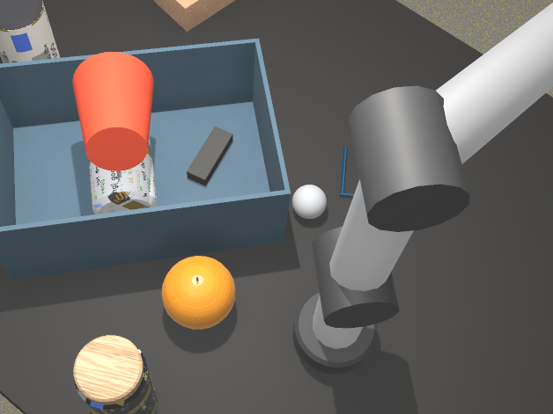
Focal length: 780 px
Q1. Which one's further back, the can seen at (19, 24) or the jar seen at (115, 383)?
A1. can

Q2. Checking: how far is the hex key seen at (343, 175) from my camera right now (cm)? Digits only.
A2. 93.6

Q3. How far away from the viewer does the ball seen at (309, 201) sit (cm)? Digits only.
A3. 87.9

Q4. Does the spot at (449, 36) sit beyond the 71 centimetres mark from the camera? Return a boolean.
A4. true

